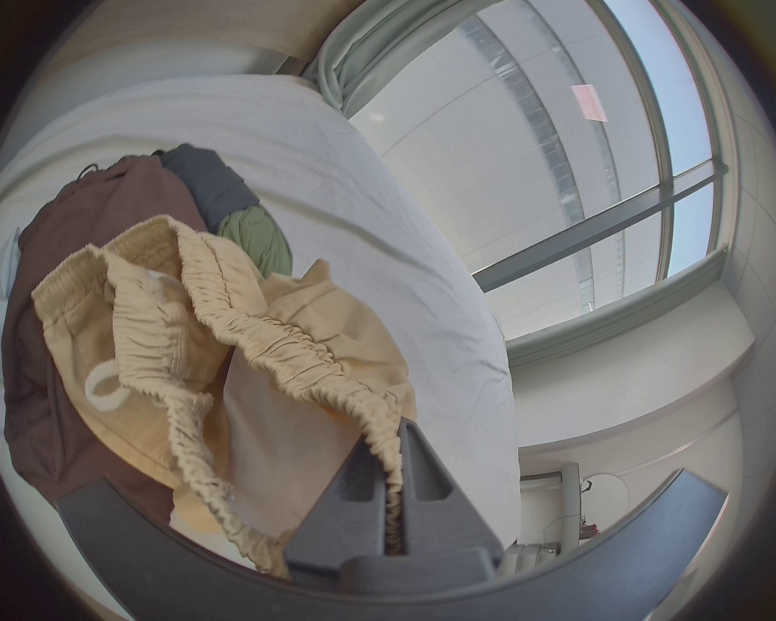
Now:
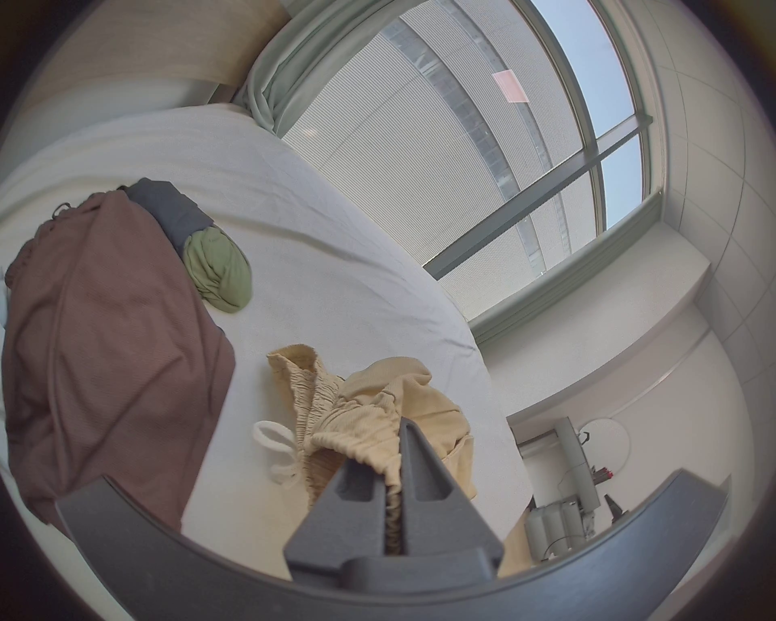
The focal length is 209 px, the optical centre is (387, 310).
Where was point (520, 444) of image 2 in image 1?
[523, 477]
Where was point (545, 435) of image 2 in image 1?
[550, 475]
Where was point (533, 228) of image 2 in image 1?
[590, 254]
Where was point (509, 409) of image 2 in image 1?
[523, 441]
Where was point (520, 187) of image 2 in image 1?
[585, 210]
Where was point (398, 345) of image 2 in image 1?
[433, 363]
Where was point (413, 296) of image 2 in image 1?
[457, 308]
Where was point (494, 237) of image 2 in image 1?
[552, 261]
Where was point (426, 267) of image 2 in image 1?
[475, 277]
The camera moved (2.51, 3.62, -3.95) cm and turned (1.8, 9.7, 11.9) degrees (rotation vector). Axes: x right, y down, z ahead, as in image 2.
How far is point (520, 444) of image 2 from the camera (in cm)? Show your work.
Match in image 1: (523, 477)
Lens distortion: too large to triangulate
Depth by eye ≈ 180.4 cm
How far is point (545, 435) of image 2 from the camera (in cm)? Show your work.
Match in image 1: (550, 475)
Lens distortion: too large to triangulate
Depth by eye ≈ 167.3 cm
